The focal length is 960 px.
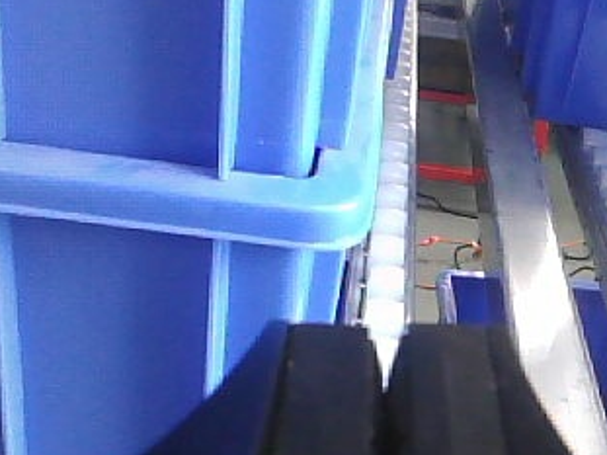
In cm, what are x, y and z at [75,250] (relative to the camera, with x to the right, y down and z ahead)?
(-6.8, 0.7, 29.6)

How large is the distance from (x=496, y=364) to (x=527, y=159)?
0.676m

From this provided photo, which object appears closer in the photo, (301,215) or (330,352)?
(330,352)

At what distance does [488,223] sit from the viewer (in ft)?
2.213

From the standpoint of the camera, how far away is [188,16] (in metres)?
0.261

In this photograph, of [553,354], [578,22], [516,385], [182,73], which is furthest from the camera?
[578,22]

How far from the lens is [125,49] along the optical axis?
0.882 ft

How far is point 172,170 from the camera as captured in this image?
282 millimetres

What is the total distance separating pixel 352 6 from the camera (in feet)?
0.972

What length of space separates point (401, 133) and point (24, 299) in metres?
0.466

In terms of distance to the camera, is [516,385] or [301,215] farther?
[301,215]

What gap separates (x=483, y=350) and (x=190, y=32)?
178 millimetres

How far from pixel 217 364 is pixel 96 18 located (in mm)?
115

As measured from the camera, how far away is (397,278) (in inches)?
22.86

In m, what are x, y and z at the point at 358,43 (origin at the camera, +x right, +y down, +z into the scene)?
(0.017, -0.059, 0.307)

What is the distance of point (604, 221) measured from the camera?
0.684 meters

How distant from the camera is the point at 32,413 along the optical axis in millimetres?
336

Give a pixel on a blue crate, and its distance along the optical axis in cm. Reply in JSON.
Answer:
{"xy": [59, 53], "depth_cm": 27.2}
